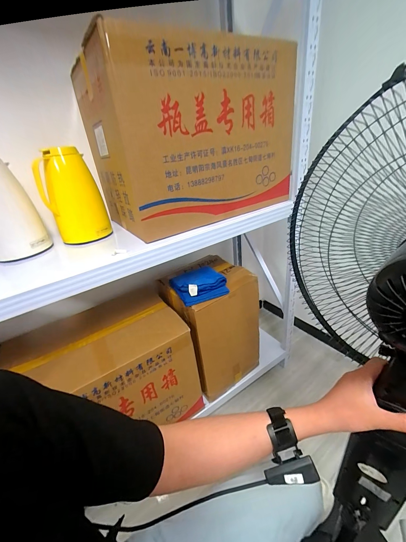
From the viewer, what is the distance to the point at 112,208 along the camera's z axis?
0.85 meters

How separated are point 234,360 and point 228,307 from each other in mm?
292

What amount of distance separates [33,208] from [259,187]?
0.70m

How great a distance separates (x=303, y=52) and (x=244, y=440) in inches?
37.71

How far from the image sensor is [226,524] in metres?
0.41

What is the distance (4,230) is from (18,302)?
27.1 cm

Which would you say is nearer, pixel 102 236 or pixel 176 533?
pixel 176 533

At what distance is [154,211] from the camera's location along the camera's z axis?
642mm

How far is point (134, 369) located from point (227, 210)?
58.0 centimetres

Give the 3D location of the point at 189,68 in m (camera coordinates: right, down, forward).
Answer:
(-0.032, -0.460, 0.544)

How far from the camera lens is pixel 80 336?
2.799 feet

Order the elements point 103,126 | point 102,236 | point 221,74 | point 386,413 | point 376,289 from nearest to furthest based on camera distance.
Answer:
point 376,289 < point 386,413 < point 221,74 < point 103,126 < point 102,236

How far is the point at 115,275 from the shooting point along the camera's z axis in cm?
60.7

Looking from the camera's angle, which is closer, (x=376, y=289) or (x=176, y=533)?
(x=376, y=289)

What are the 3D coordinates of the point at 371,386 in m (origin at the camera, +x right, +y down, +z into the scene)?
(0.234, 0.160, 0.331)

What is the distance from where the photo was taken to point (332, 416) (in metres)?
0.33

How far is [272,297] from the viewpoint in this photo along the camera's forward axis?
1768 mm

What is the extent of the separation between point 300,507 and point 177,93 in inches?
36.73

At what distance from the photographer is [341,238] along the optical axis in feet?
1.59

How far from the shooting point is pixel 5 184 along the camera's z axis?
0.65 meters

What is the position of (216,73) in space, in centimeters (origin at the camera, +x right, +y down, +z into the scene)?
(3.3, -48.6, 59.0)

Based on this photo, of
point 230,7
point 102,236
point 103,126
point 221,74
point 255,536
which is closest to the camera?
point 255,536

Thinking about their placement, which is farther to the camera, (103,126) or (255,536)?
(103,126)
